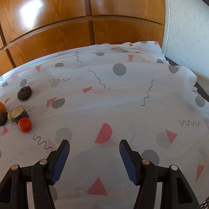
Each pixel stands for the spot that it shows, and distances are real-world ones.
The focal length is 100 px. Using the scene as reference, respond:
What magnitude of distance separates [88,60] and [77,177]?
0.963 feet

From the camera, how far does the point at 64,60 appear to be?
29.0cm

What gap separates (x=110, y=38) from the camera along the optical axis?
0.39m

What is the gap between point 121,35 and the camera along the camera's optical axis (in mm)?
387

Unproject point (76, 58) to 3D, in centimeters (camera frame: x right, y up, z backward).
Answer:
(-8.1, 14.2, -29.1)

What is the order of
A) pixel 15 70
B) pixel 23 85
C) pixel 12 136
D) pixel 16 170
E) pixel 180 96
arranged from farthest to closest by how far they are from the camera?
pixel 15 70 → pixel 23 85 → pixel 180 96 → pixel 12 136 → pixel 16 170

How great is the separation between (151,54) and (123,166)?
0.38m

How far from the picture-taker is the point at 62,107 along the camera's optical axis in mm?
191

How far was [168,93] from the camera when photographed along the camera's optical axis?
211 millimetres

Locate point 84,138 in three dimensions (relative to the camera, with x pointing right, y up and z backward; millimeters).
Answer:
(-30, -51, -146)

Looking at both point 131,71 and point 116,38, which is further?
point 116,38

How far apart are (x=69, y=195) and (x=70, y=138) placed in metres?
0.09

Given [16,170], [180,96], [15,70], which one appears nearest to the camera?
[16,170]

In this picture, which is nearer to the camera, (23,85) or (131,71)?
(131,71)

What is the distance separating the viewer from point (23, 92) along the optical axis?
20.6cm

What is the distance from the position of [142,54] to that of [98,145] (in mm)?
342

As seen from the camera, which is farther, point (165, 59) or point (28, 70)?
point (165, 59)

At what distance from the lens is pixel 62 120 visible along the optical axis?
0.17m

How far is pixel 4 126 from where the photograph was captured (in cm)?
15.4

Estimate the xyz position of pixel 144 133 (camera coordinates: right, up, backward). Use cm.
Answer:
(6.3, -4.4, -15.0)

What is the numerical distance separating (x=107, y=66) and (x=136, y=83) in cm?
7.6

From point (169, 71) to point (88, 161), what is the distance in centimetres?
24.4

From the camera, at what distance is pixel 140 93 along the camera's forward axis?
211 mm
